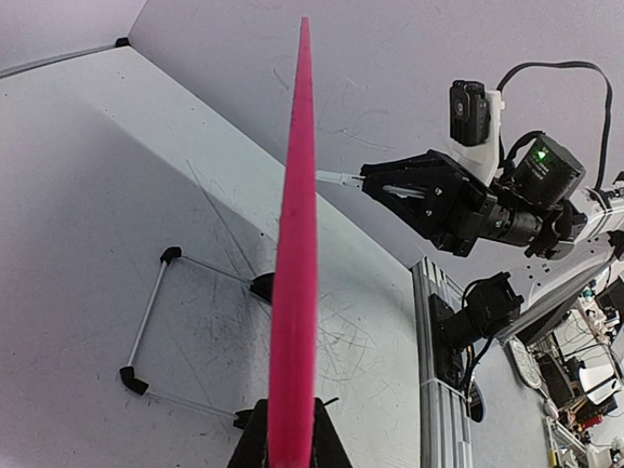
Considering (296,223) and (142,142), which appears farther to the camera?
(142,142)

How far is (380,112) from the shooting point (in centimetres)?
60.6

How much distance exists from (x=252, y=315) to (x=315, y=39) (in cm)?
45.3

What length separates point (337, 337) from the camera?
0.448 m

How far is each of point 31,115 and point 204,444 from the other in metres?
0.389

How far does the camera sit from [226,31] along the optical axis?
56.5cm

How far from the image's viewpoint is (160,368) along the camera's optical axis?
0.271 metres

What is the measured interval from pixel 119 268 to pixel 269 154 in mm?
421

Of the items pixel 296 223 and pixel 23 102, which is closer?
pixel 296 223

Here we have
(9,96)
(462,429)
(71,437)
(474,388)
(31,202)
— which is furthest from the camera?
(474,388)

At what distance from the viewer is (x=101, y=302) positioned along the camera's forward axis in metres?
0.270

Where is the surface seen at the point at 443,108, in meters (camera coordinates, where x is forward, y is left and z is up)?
(0.584, -0.230, 0.214)

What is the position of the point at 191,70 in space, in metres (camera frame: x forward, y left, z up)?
(0.607, 0.219, 0.300)

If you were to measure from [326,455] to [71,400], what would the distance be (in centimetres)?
23.2

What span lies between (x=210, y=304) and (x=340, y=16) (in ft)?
1.599

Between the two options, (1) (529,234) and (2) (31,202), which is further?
(1) (529,234)

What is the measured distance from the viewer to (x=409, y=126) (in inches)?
24.03

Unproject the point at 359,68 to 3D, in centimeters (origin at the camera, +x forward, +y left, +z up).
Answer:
(57.3, -8.2, 27.7)

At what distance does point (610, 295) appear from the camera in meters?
2.179

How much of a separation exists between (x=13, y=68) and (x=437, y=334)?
76.5 centimetres

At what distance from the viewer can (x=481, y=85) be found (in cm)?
27.1

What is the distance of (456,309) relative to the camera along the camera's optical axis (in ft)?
2.356

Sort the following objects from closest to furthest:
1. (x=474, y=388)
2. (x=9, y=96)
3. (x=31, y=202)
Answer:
1. (x=31, y=202)
2. (x=9, y=96)
3. (x=474, y=388)
